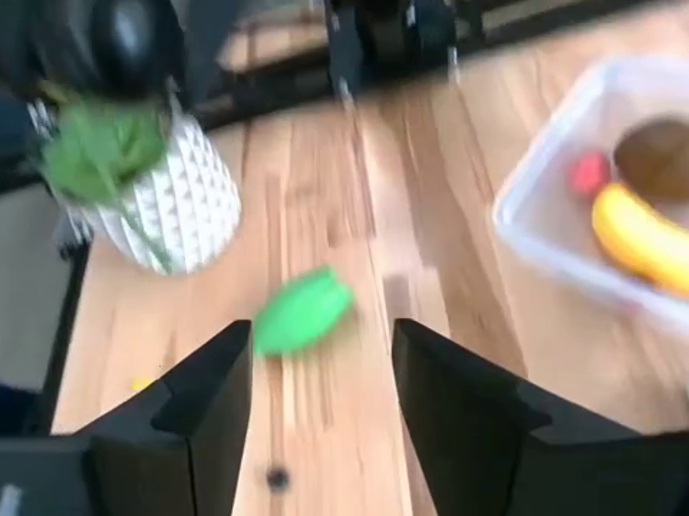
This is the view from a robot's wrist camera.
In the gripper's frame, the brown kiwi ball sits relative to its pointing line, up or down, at 13 millimetres up.
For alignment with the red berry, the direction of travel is right.
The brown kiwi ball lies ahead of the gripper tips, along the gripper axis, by 209 millimetres.
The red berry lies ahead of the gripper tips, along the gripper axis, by 247 millimetres.
